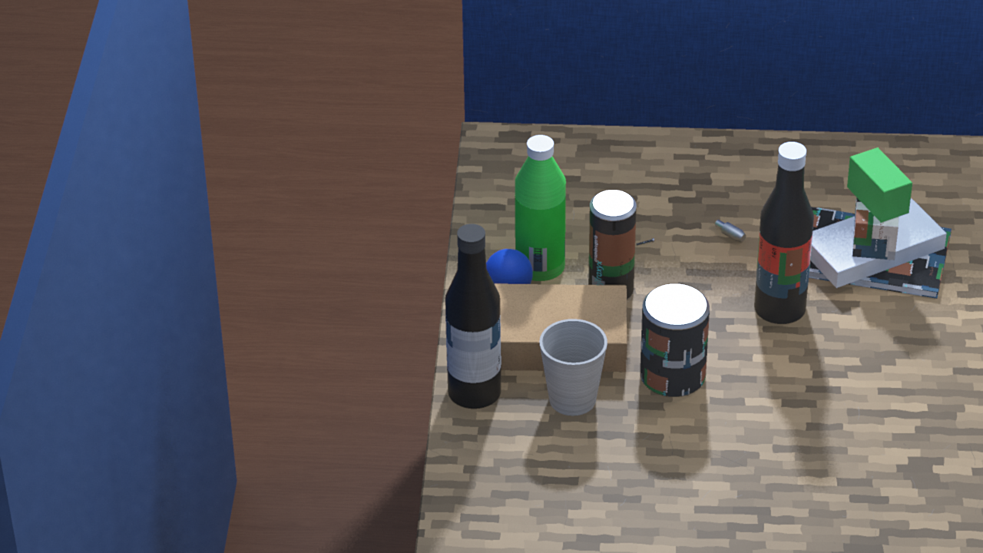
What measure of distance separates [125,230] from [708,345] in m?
0.673

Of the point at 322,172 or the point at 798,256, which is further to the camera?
the point at 322,172

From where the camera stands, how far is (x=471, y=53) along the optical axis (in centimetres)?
354.1

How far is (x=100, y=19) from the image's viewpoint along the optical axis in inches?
111.95

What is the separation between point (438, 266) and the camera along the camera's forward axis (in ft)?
13.819

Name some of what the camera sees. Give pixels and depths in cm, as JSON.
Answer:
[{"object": "cup", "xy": [573, 364], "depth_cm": 292.6}, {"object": "box", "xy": [879, 185], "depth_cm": 308.0}]

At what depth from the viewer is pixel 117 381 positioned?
9.628ft

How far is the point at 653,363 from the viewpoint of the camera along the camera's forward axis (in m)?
2.986

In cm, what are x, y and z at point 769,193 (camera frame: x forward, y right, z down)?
(328.3, 33.9, -10.1)

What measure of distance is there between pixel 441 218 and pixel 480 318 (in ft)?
4.577

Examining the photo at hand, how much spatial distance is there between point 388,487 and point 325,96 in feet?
3.063

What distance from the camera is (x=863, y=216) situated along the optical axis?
311.2 cm

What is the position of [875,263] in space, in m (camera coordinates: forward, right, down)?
(3.139, 0.448, -0.016)

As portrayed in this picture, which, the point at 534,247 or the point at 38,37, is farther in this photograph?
the point at 38,37

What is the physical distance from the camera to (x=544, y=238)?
3.121 meters

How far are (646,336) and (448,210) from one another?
1.374 m

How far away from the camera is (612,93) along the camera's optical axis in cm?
357.0

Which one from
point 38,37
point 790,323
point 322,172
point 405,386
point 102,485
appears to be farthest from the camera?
point 38,37
